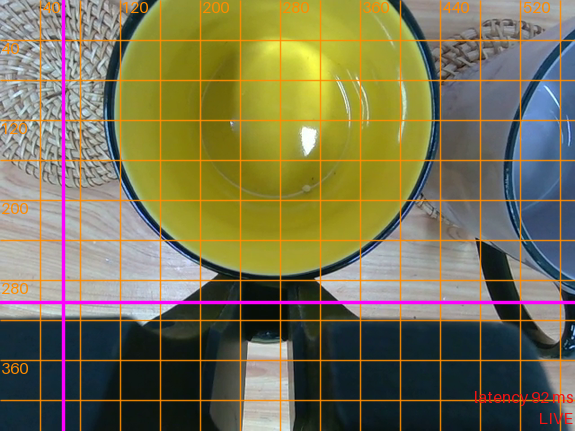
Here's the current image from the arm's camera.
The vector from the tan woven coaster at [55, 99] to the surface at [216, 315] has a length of 161 millimeters.
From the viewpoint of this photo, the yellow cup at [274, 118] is 133 millimeters away.
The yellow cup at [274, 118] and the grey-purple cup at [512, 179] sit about 82 millimeters from each other.
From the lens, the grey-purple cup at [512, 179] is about 99 millimeters away.
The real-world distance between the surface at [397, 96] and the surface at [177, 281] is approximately 155 millimeters.
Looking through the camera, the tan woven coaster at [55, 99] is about 175 millimeters away.
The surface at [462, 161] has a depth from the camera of 124 millimeters.
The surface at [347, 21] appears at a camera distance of 104 millimeters.
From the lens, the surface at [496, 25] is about 174 millimeters away.
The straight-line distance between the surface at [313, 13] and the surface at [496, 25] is 123 millimeters.
